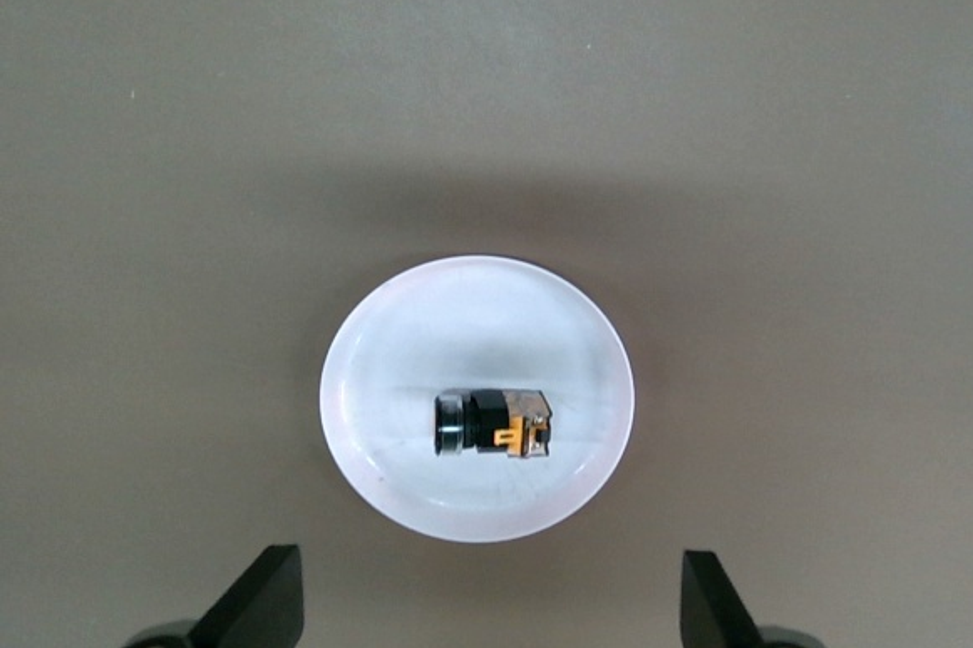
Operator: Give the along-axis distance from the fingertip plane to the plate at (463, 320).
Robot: About 22.7 centimeters.
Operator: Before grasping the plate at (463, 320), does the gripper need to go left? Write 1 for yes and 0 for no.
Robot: 1
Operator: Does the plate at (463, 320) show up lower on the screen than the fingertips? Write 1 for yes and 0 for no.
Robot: 0.
